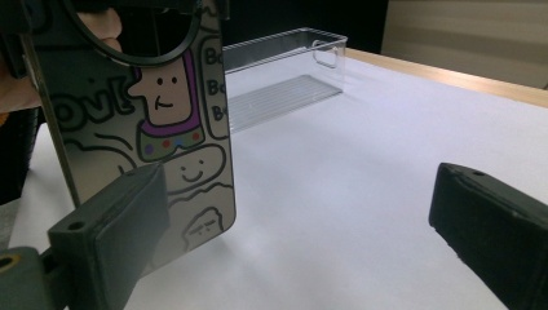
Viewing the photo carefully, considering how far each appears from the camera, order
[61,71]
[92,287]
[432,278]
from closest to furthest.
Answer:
[92,287]
[61,71]
[432,278]

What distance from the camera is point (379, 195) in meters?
0.226

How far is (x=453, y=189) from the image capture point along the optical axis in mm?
84

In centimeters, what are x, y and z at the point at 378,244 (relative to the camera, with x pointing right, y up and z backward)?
(7.1, -6.1, -18.9)

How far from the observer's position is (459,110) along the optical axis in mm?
317

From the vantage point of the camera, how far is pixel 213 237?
0.182 meters

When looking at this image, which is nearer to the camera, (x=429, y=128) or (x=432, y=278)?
(x=432, y=278)

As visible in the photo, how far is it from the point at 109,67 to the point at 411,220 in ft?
0.678

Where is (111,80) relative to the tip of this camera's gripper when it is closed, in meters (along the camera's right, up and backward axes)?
(-0.078, 0.038, -0.006)

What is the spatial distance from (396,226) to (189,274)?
0.483 feet

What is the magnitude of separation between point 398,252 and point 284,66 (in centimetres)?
22.9

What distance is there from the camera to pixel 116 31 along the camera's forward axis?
17.5 cm

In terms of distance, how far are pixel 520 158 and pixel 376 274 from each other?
17.9 cm

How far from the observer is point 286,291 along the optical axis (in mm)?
171

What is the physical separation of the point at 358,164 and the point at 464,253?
7.16 inches

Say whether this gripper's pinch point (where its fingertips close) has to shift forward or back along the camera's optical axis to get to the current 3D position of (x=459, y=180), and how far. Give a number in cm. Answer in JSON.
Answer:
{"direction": "back", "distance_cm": 3.1}

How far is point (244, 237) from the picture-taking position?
8.19 inches

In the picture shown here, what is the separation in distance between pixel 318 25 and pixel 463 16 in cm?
67.3

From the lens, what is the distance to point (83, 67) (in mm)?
111

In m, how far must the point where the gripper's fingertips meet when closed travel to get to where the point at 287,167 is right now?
0.158

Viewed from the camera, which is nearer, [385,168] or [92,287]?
[92,287]

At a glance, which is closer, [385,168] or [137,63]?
[137,63]

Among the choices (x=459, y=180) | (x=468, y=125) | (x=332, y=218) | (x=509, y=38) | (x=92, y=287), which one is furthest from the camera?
(x=509, y=38)

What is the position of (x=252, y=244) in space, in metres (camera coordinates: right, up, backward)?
(-0.015, -0.065, -0.202)

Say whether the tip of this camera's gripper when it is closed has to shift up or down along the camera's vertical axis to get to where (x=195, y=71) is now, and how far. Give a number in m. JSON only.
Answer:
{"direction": "up", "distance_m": 0.048}

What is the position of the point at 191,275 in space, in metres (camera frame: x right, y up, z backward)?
(-0.055, -0.081, -0.187)

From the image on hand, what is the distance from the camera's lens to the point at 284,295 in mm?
169
